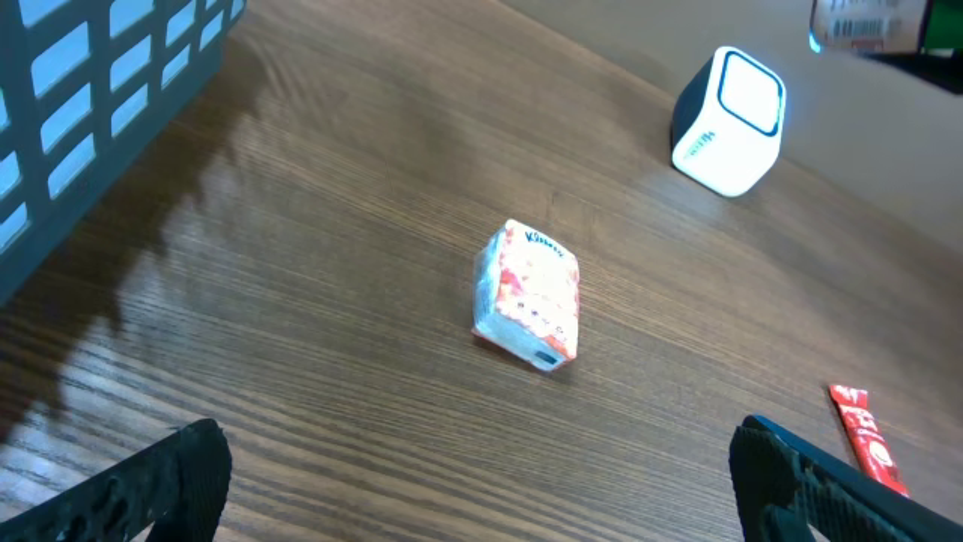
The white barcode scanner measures 116 mm across.
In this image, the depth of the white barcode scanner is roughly 452 mm.
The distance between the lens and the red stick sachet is 367 mm.
